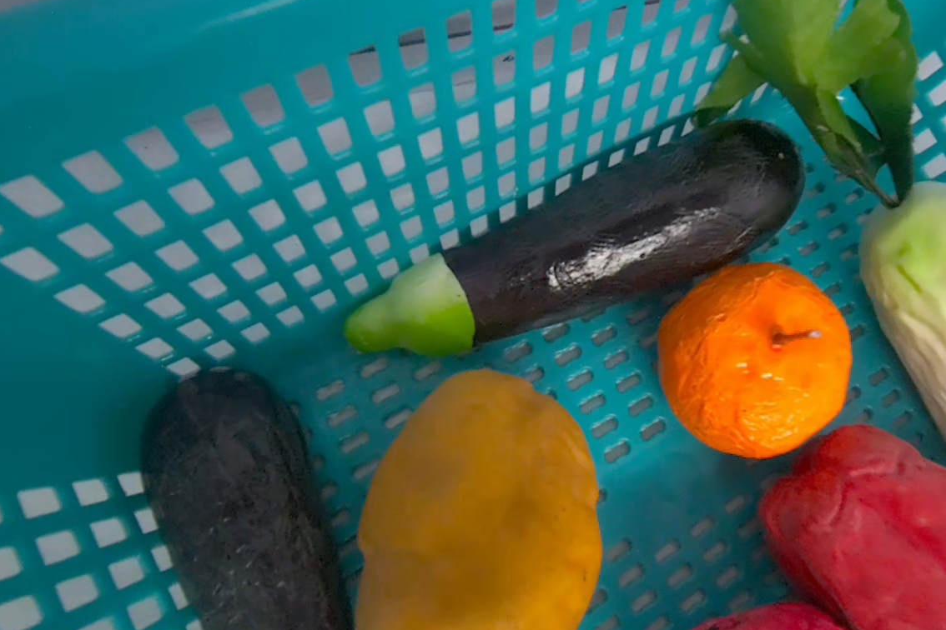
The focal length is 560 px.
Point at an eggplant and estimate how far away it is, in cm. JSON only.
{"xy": [664, 217], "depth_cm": 17.2}
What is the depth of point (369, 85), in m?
0.119
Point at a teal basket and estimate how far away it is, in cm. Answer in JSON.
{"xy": [102, 196], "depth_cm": 10.7}
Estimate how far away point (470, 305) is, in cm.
17.0
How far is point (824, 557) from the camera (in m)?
0.156
